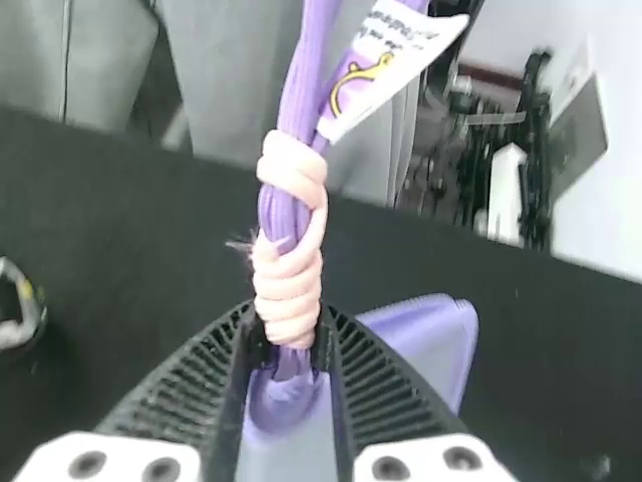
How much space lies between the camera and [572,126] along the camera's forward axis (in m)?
1.08

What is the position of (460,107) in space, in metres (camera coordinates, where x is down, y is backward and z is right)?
(-0.399, -1.444, 0.461)

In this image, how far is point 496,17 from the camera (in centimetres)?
143.0

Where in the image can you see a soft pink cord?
[289,271]

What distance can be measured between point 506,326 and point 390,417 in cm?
30.4

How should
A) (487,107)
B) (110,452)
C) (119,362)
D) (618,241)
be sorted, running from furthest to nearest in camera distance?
1. (487,107)
2. (618,241)
3. (119,362)
4. (110,452)

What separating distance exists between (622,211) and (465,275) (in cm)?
61.3

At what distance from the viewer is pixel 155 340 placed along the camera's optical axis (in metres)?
0.34

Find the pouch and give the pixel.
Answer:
[427, 336]

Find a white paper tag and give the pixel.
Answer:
(385,49)

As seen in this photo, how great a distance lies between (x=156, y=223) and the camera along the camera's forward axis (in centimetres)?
38.7

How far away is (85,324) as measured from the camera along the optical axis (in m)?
0.34

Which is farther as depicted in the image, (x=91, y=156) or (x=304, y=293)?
(x=91, y=156)

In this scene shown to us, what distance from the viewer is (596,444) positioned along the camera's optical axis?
1.049 ft

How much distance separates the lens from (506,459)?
1.024ft

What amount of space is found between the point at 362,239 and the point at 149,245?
0.582 feet

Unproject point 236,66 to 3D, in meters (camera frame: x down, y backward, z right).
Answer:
(-0.222, -0.604, -0.104)

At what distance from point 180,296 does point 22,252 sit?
0.441ft

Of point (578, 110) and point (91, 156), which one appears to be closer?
point (91, 156)

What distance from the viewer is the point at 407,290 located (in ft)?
1.21
